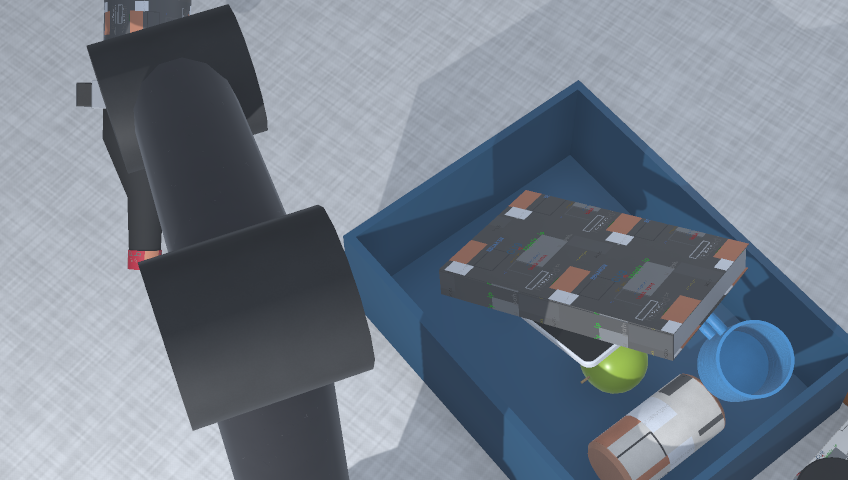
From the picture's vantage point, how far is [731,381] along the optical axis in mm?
1448

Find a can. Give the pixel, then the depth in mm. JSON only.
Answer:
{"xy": [658, 432], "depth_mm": 1429}

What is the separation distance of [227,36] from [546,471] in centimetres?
52.7

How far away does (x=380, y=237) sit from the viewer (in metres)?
1.518

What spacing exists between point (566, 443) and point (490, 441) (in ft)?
0.270

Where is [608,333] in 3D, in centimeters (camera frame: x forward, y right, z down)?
(135.3, 16.1, 8.2)

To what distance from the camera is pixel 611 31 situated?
1.765 m

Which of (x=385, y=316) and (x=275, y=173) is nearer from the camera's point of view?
(x=385, y=316)

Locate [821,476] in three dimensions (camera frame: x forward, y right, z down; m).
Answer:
(1.314, 0.338, 0.201)

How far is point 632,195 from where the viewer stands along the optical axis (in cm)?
160.4

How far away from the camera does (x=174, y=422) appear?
1.516 metres

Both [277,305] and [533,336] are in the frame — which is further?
[533,336]

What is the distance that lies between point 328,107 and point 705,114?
0.416m

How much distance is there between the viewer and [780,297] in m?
1.469

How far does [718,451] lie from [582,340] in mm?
172

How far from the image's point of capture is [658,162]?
60.02 inches

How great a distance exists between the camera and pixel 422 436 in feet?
4.936
